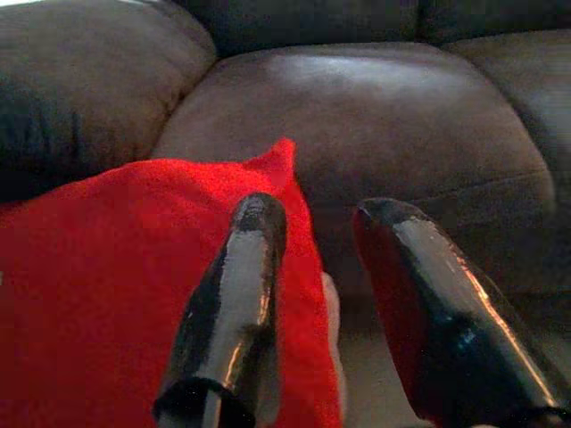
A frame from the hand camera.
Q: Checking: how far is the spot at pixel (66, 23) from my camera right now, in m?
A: roughly 0.439 m
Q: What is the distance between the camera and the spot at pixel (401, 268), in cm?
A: roughly 6.9 cm
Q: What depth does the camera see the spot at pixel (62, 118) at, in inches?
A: roughly 13.8 in
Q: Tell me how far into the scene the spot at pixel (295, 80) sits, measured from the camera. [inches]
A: roughly 20.6 in
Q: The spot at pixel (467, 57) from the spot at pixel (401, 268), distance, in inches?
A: roughly 28.3 in
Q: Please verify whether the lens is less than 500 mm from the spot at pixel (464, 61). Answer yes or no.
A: no
